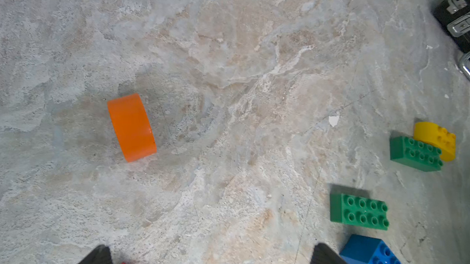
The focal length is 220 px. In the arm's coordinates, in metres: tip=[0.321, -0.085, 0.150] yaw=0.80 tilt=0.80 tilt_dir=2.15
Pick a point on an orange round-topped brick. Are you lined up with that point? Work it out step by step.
Orange round-topped brick: at (131, 127)
Spot straight below the gripper: (181, 223)
Offset right in the picture ≈ -0.053 m
Offset up in the picture ≈ 0.081 m
Picture right, in the arm's axes = (cos(yaw), sin(yaw)) = (cos(0.80), sin(0.80)) = (0.697, 0.717)
Picture up, in the arm's axes = (-sin(yaw), cos(yaw)) = (-0.717, 0.697)
Move = offset right · picture right + offset up · picture up = -0.053 · (0.697, 0.717) + 0.081 · (-0.717, 0.697) = (-0.095, 0.018) m
New position = tip + move = (0.321, -0.085) + (-0.095, 0.018) = (0.226, -0.067) m
Length of the move = √((-0.095)² + 0.018²) = 0.097 m
Lined up (within 0.02 m)? 0.097 ≥ 0.02, so no
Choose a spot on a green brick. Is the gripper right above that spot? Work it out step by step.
Green brick: at (415, 153)
Spot straight below the gripper: (181, 223)
Offset right in the picture ≈ 0.306 m
Offset up in the picture ≈ 0.075 m
Picture right, in the arm's axes = (cos(yaw), sin(yaw)) = (cos(0.80), sin(0.80)) = (0.697, 0.717)
Picture up, in the arm's axes = (-sin(yaw), cos(yaw)) = (-0.717, 0.697)
Move = offset right · picture right + offset up · picture up = 0.306 · (0.697, 0.717) + 0.075 · (-0.717, 0.697) = (0.160, 0.272) m
New position = tip + move = (0.321, -0.085) + (0.160, 0.272) = (0.481, 0.187) m
Length of the move = √(0.160² + 0.272²) = 0.316 m
Lined up (within 0.02 m)? 0.316 ≥ 0.02, so no
